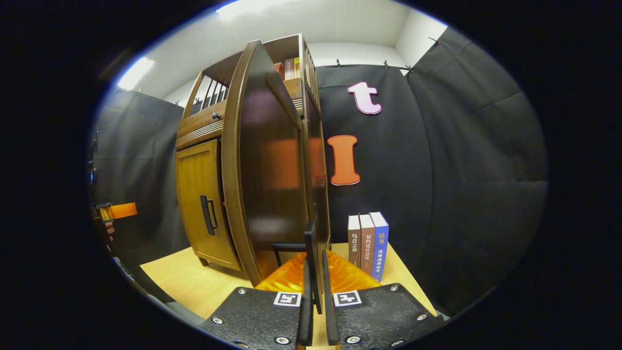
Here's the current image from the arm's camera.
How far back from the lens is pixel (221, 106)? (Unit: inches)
Around 17.1in
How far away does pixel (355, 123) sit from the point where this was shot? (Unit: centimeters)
Around 89.6cm
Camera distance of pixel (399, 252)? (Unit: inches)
Around 32.6in
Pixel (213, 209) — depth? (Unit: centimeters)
Around 44.9cm
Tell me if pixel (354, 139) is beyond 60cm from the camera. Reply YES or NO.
YES
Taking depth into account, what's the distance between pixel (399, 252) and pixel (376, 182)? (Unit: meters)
Around 0.581m
